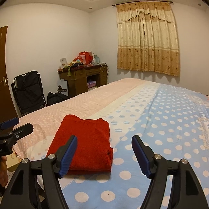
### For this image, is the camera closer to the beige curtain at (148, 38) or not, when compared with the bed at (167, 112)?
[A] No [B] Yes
[A] No

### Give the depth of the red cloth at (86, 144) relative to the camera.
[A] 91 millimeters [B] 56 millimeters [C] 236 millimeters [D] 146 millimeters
[C] 236 millimeters

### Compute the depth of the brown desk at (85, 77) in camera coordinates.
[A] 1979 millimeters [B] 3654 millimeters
[A] 1979 millimeters

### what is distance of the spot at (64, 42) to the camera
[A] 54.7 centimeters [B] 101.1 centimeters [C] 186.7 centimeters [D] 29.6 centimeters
[C] 186.7 centimeters

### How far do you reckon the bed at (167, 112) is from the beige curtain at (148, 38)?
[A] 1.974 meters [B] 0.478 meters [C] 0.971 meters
[A] 1.974 meters

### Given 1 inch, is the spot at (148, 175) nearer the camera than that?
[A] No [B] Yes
[A] No

